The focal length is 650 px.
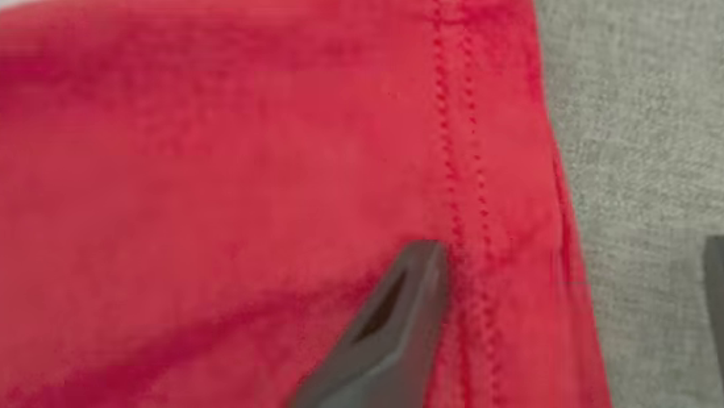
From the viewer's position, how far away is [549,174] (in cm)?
10.6

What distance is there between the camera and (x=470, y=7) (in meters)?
0.12

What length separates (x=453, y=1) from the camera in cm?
11.9

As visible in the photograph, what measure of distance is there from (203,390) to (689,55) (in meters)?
0.10

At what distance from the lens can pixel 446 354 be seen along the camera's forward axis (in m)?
0.10

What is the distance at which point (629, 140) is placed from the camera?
0.351 feet

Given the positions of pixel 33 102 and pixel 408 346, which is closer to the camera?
pixel 408 346

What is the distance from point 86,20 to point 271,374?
70 millimetres

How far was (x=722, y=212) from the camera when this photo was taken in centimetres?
10.0

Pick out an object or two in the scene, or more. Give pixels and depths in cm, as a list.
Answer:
- hem (469, 128): 11.1 cm

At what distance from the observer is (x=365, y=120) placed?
4.55 inches

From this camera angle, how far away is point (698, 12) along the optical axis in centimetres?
11.6

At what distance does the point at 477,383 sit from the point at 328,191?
1.55 inches

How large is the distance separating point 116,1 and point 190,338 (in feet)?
0.20

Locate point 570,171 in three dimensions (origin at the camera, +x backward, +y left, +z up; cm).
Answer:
(-10.6, -3.5, 0.5)

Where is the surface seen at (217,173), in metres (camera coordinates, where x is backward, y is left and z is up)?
(-0.116, 0.022, 0.005)

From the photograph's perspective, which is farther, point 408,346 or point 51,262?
point 51,262
